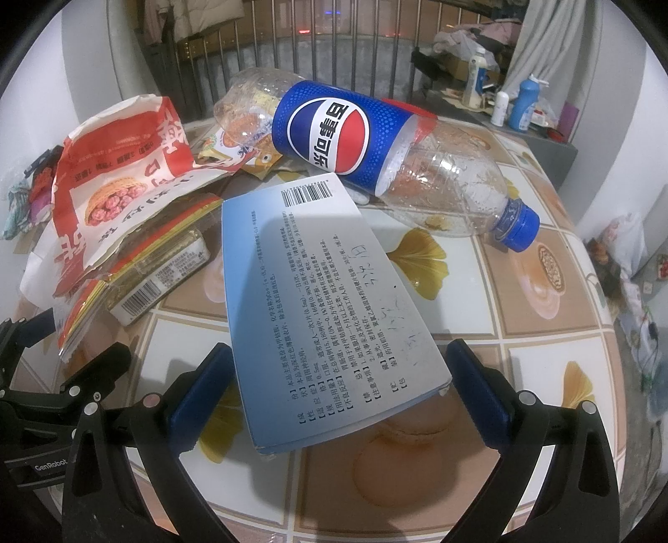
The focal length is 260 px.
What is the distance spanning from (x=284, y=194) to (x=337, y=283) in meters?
0.068

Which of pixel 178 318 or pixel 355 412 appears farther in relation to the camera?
pixel 178 318

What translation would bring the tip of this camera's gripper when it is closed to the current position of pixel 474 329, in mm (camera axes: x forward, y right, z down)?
(2, 76, -6)

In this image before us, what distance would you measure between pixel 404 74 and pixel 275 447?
7.157ft

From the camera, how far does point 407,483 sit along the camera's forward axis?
0.085 metres

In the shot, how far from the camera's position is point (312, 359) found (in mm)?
88

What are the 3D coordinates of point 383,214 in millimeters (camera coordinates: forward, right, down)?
(186, 32, -45)

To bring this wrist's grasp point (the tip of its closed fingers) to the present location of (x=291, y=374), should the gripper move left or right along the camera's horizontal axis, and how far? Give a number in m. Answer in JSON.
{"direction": "left", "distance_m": 0.018}

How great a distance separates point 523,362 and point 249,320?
0.148 metres

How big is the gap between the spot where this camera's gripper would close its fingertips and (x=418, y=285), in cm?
5.9

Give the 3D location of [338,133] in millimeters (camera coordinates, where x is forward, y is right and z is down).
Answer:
(133, -1, -83)

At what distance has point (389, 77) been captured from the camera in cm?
151.3

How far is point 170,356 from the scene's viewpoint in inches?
4.82

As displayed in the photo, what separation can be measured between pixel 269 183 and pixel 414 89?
203.0cm

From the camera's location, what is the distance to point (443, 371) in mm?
83

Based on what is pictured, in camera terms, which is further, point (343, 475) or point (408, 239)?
point (408, 239)

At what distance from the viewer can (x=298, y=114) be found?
135mm

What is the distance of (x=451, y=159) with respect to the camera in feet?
0.407

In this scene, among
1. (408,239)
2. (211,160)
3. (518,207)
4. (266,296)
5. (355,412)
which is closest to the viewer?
(355,412)

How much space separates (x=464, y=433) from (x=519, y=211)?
12.9 centimetres

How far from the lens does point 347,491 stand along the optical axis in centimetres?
8.4

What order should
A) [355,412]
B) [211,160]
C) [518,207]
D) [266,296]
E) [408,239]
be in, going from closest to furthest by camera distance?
[355,412], [266,296], [518,207], [408,239], [211,160]

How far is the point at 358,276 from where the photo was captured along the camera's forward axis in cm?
10.6

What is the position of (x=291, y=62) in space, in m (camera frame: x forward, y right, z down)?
(1.450, -0.379, -1.639)

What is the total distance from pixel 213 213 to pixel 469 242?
0.576ft

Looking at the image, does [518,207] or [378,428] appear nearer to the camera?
[378,428]

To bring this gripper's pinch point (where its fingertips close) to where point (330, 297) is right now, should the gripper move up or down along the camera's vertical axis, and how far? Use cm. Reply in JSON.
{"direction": "up", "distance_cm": 2.8}
